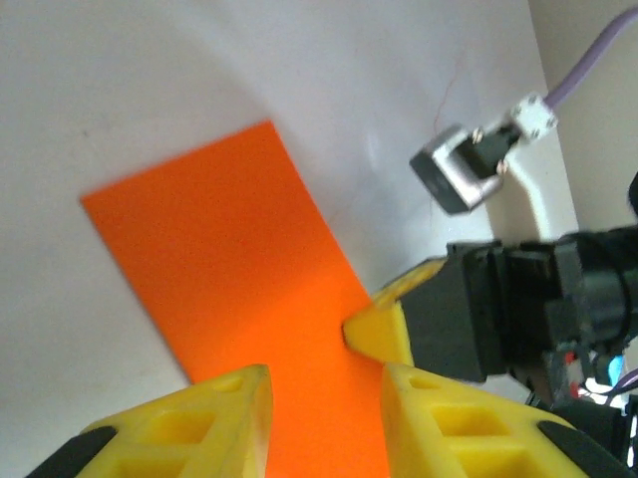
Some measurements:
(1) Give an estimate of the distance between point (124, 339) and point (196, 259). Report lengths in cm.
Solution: ~4.3cm
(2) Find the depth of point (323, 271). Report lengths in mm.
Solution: ~222mm
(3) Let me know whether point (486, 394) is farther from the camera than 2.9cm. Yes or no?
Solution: yes
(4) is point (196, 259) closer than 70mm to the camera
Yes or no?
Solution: no
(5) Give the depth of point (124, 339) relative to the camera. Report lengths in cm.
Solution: ~15.3cm
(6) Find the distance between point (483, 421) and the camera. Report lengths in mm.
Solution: ~70mm
